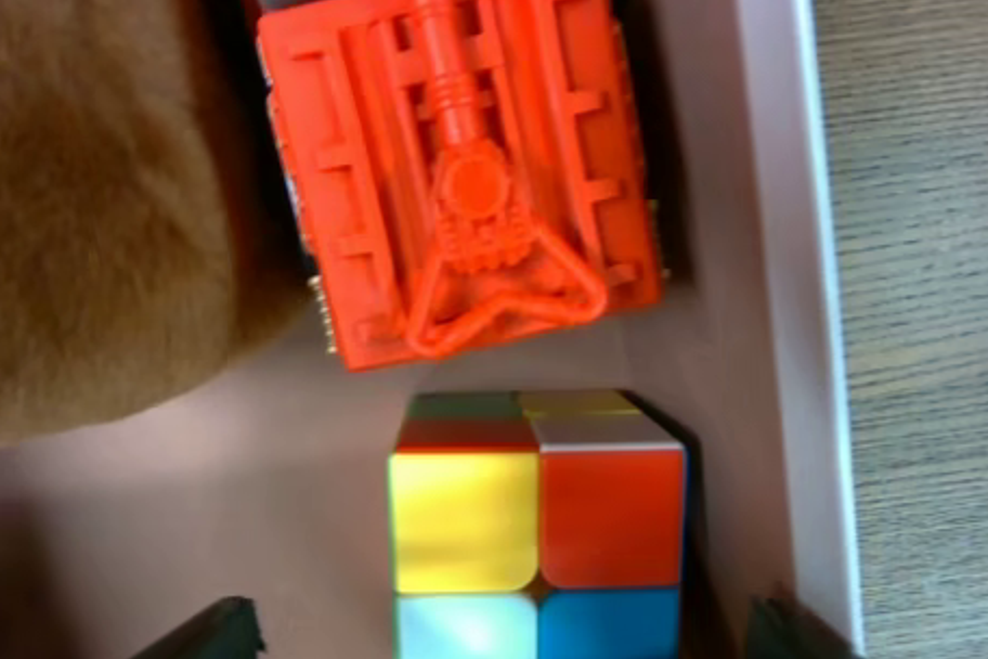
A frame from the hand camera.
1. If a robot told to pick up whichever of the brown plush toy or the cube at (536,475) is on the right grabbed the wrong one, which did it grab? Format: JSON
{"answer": "the brown plush toy"}
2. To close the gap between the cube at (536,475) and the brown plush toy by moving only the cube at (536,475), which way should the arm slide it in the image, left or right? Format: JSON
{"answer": "left"}
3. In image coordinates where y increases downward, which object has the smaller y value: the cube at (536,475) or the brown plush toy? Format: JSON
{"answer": "the brown plush toy"}
